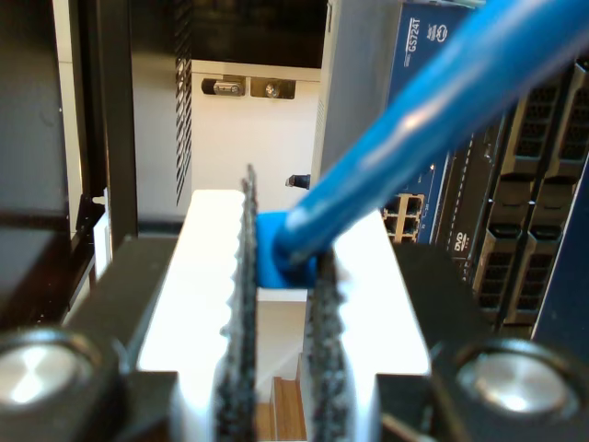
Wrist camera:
range to point (101, 239) (metres) ... 0.357
